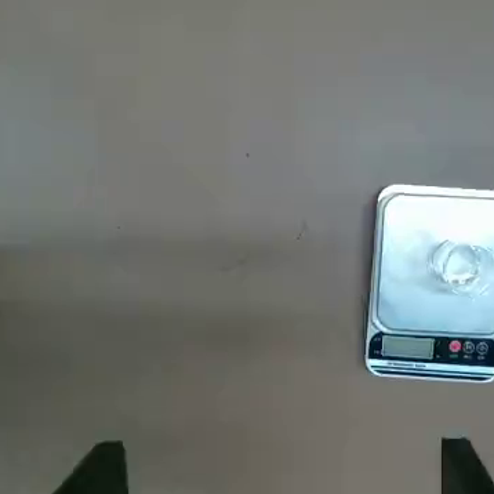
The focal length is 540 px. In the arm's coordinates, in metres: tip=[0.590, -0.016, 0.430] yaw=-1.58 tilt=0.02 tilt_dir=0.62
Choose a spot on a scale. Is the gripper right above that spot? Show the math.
Scale: at (446, 242)
Spot straight below the gripper: (316, 267)
Gap right in the picture ≈ 0.131 m
Gap up in the picture ≈ 0.028 m
Picture right, in the arm's axes = (cos(yaw), sin(yaw)) = (cos(-1.58), sin(-1.58)) = (-0.009, -1.000)
Picture up, in the arm's axes = (-sin(yaw), cos(yaw)) = (1.000, -0.009)
Move = gap right × picture right + gap up × picture up = 0.131 × (-0.009, -1.000) + 0.028 × (1.000, -0.009) = (0.027, -0.131) m
New position = tip + move = (0.590, -0.016) + (0.027, -0.131) = (0.617, -0.147) m
Length of the move = √(0.027² + (-0.131)²) = 0.134 m
Lined up (within 0.02 m)? 0.134 ≥ 0.02, so no
